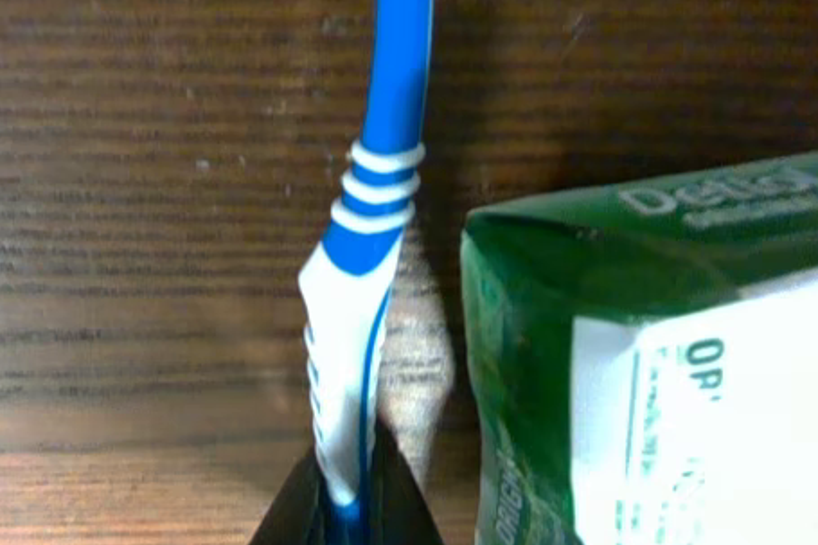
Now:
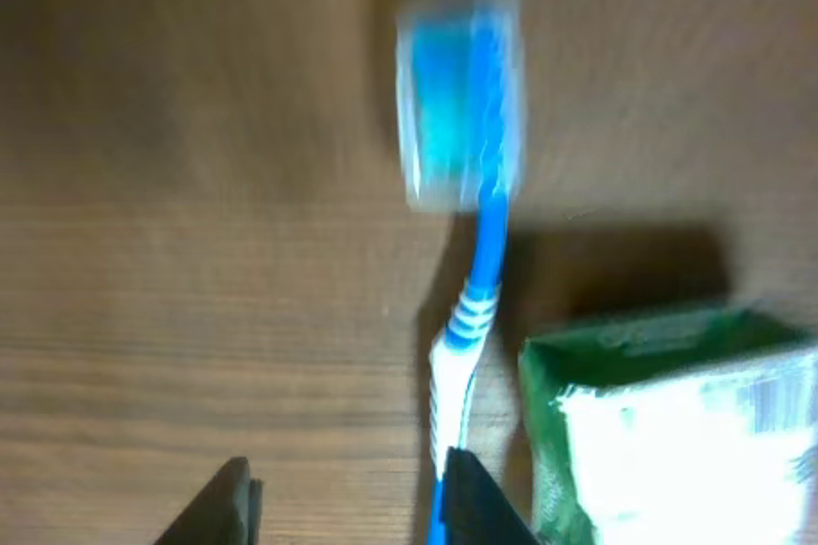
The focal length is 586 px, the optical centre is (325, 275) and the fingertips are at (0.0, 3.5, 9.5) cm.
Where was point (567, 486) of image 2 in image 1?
[556, 497]
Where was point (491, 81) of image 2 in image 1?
out of view
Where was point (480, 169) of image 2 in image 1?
out of view
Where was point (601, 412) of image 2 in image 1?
[649, 355]
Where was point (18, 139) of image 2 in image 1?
out of view
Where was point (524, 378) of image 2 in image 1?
[469, 290]
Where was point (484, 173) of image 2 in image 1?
out of view
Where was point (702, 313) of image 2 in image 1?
[812, 155]
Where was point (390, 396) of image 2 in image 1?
[222, 334]
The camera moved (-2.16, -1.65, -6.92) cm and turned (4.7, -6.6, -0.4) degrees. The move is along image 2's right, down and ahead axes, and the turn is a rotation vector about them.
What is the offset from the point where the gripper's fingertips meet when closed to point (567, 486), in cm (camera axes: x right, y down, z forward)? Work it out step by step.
In image 1: (556, 497)
Lens distortion: small
With the camera's turn undone = (556, 497) rotated by (-4.7, 6.6, 0.4) degrees = (647, 570)
Parallax in y = 570 - 486 = 84 px
Pixels from centre = 570 - 275 = 295 px
Depth = (focal length * move down - pixels from centre * move ahead) / parallax = (586 * (-1.65) - 295 * (-6.92)) / 84 = (-966.9 - (-2041.4)) / 84 = 1074.5 / 84 = 12.8 cm
Right of the camera = (x - centre x) * depth / focal length = (567 - 325) * 12.8 / 586 = 5.3 cm
Down from the camera = (y - centre y) * depth / focal length = (486 - 275) * 12.8 / 586 = 4.6 cm
Offset = (right, down, depth) - fingertips = (5.3, 4.6, 12.8) - (0.0, 3.5, 9.5) = (5.3, 1.1, 3.3) cm
Would closing now pinch that exact spot? no
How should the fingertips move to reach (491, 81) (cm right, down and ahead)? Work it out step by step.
In image 1: out of view, so can't triangulate
Estimated depth: about 11.2 cm
Right of the camera = (x - centre x) * depth / focal length = (491 - 325) * 11.2 / 586 = 3.2 cm
Down from the camera = (y - centre y) * depth / focal length = (81 - 275) * 11.2 / 586 = -3.7 cm
Offset = (right, down, depth) - fingertips = (3.2, -3.7, 11.2) - (0.0, 3.5, 9.5) = (3.2, -7.2, 1.7) cm
Would closing now pinch that exact spot? no
